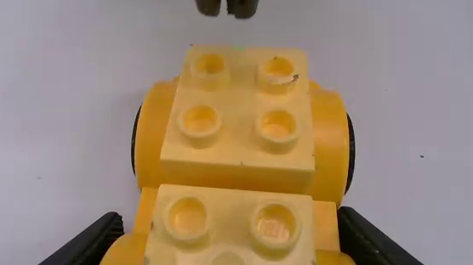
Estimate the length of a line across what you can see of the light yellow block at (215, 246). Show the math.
Physical size ≈ 3.2 cm
Edge pixels: (146, 246), (313, 246)
Size in pixels = 313 - 146 = 167 px
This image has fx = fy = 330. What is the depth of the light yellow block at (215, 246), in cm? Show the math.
Depth = focal length * physical size / size in pixels = 330 * 3.2 / 167 = 6.3 cm
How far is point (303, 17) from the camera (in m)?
0.15
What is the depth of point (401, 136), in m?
0.12
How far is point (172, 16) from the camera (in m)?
0.16
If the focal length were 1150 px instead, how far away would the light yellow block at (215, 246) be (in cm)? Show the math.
Depth = focal length * physical size / size in pixels = 1150 * 3.2 / 167 = 22.0 cm
